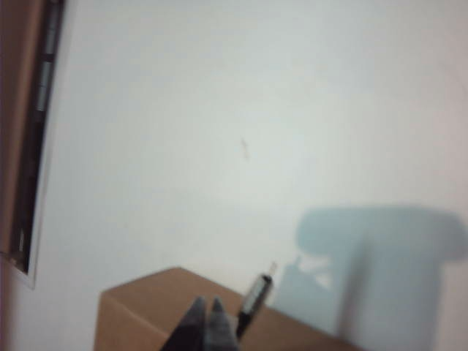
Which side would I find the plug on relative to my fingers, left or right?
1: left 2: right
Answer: 2
